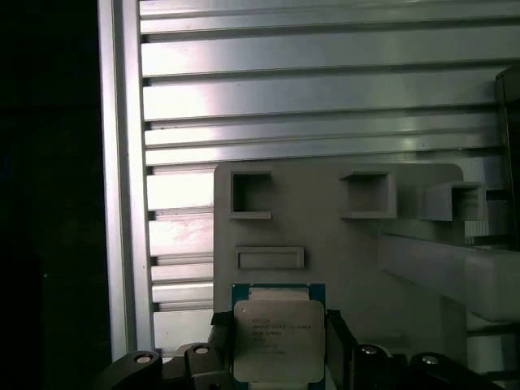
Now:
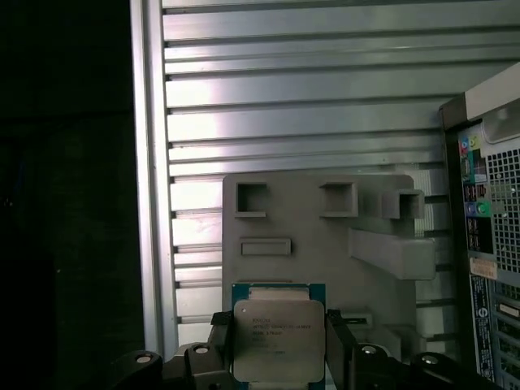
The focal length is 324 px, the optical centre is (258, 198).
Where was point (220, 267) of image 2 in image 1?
[211, 284]
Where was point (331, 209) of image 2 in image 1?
[355, 208]
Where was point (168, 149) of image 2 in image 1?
[144, 131]
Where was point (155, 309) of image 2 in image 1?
[127, 338]
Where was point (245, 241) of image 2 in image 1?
[244, 251]
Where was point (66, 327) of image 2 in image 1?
[54, 336]
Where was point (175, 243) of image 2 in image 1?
[152, 252]
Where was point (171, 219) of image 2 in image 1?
[148, 221]
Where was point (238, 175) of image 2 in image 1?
[234, 164]
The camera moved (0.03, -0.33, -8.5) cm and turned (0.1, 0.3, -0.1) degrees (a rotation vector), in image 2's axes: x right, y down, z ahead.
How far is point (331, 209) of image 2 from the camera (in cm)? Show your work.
Same point in image 1: (355, 208)
Lens distortion: small
With the camera's turn undone = (355, 208) rotated by (-0.1, -0.3, 0.1) degrees = (353, 209)
Parallax in x = 353 − 331 = 22 px
Pixels from centre = 353 − 258 = 95 px
Depth = (focal length × move right − pixels from centre × move ahead) / parallax = (324 × 0.03 − 95 × (-8.5)) / 22 = (9.72 − (-807.5)) / 22 = 817.22 / 22 = 37.1 cm
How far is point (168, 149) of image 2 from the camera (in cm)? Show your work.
Same point in image 1: (144, 131)
Lens distortion: small
With the camera's turn undone = (144, 131) rotated by (-0.1, -0.3, 0.1) degrees = (142, 131)
Parallax in x = 142 − 168 = -26 px
Pixels from centre = 142 − 258 = -116 px
Depth = (focal length × move right − pixels from centre × move ahead) / parallax = (324 × 0.03 − (-116) × (-8.5)) / (-26) = (9.72 − 986) / (-26) = -976.28 / (-26) = 37.5 cm
